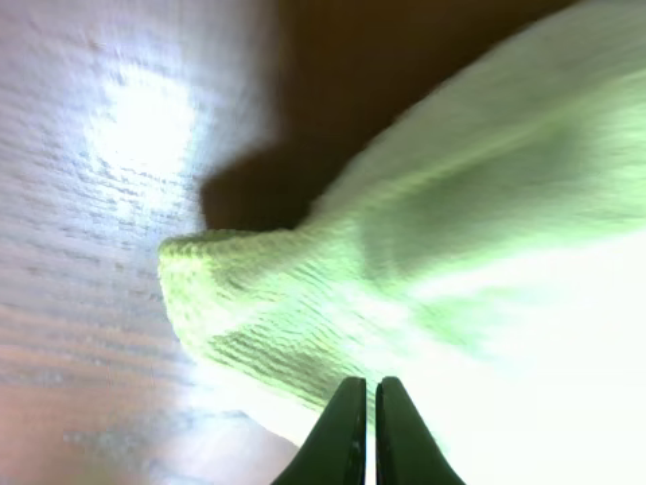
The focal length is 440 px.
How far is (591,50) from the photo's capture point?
83 mm

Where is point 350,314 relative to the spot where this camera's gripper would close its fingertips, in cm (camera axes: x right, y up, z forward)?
(-0.2, 1.5, 1.9)

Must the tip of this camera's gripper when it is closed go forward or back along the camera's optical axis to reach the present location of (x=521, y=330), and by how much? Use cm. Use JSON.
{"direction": "forward", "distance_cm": 3.0}

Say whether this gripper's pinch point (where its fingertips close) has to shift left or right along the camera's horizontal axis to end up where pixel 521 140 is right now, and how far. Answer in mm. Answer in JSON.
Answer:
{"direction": "right", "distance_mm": 35}

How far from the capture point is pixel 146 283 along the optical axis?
114mm

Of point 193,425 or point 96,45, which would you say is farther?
point 193,425

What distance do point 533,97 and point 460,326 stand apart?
65mm

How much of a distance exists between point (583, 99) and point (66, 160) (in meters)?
0.108

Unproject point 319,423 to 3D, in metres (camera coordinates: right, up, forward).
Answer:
(0.000, -0.029, 0.071)

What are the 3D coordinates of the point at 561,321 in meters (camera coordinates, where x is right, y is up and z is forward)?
(0.071, -0.024, 0.123)

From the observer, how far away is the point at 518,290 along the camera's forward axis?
0.115 metres

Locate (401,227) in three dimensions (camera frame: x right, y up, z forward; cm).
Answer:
(1.9, 0.4, 10.2)

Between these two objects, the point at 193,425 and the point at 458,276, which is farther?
the point at 193,425

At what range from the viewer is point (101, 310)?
4.65 inches

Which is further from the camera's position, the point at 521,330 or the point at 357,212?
the point at 521,330

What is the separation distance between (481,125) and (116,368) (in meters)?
0.118

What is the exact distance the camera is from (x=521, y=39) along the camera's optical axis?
0.084 meters

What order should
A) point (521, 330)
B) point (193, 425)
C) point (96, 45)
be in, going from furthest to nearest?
1. point (193, 425)
2. point (521, 330)
3. point (96, 45)

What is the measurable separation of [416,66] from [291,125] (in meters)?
0.027

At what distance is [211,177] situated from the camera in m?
0.097

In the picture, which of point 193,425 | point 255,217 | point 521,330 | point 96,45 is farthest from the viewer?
point 193,425

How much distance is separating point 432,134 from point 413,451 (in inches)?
2.42

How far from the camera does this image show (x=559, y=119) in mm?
89

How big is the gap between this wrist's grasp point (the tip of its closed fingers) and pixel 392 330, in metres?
0.028

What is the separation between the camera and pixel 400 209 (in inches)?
3.94

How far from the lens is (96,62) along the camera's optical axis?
83 mm
